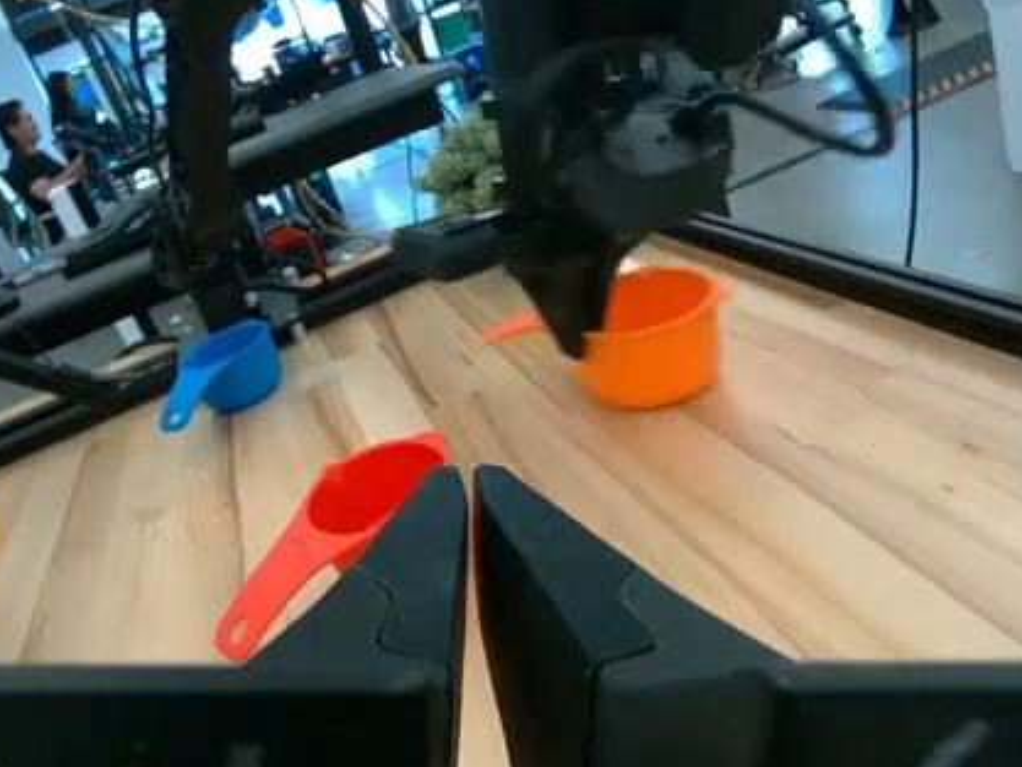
[request] Suppose a caption reads 'the orange cup at (653, 351) appears on the right side of the blue measuring cup at (226, 368)'. Is the caption in error? Answer in JSON.
[reply] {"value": "no"}
[request] Suppose wrapping paper unrolled sideways across the frame reached the blue measuring cup at (226, 368) first and the orange cup at (653, 351) second. Which edge, left or right, did it start at? Answer in JSON.
[reply] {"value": "left"}
